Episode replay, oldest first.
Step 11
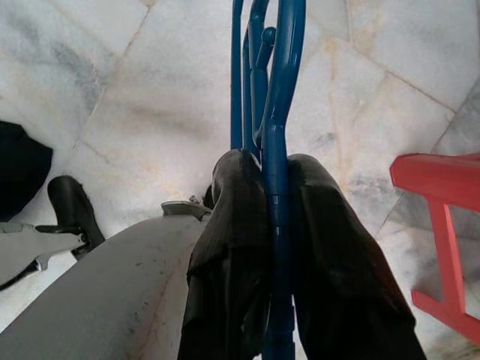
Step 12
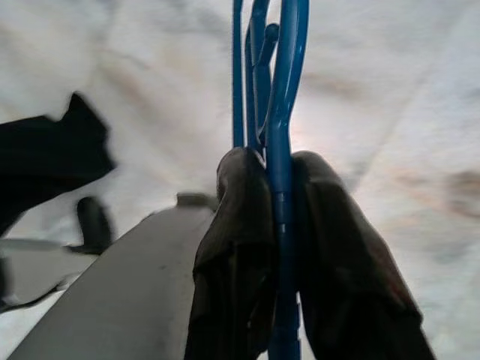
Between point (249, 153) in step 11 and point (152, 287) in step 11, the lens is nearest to point (249, 153) in step 11.
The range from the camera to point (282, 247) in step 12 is 71 millimetres.
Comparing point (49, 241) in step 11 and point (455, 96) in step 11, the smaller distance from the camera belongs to point (49, 241) in step 11.
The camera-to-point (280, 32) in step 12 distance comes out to 80 millimetres.
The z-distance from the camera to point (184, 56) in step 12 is 603 millimetres.
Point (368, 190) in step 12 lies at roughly 658 millimetres from the camera.
